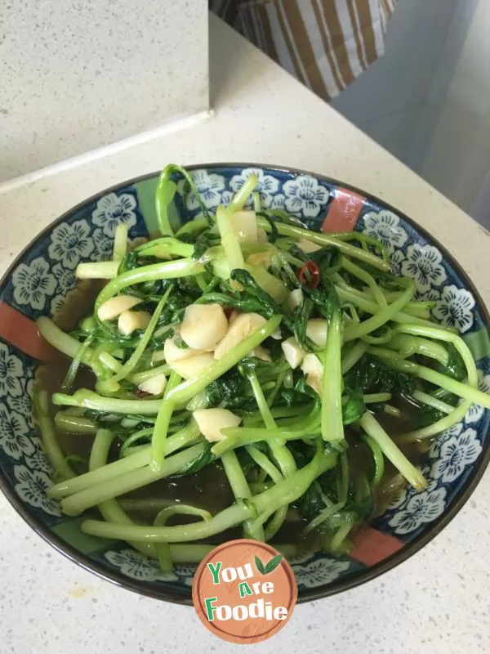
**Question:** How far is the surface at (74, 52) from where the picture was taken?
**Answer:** 45.3 cm

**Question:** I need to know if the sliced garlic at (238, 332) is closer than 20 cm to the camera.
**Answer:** no

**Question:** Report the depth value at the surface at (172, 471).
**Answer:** 37.5 cm

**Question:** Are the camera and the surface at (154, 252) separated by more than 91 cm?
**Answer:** no

